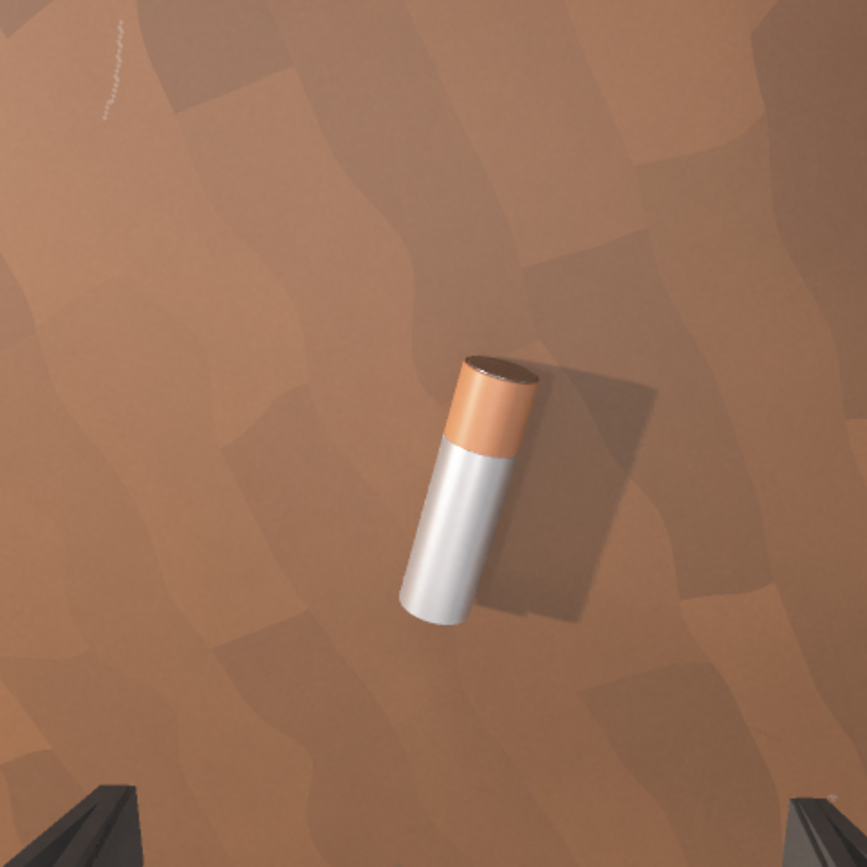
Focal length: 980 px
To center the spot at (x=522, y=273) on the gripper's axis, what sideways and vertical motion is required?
1cm to the right / 5cm up.
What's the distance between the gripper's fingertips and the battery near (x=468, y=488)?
About 7cm.
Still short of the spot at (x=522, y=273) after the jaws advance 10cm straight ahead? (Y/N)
N.
